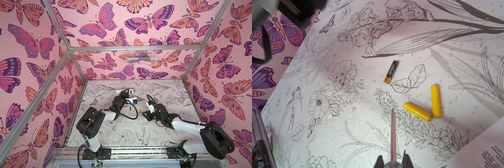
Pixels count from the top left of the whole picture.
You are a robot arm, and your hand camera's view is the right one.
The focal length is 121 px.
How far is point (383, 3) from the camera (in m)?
0.316
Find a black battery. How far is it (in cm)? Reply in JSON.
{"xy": [391, 72], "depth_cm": 21.9}
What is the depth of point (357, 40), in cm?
31.7
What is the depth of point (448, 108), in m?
0.163
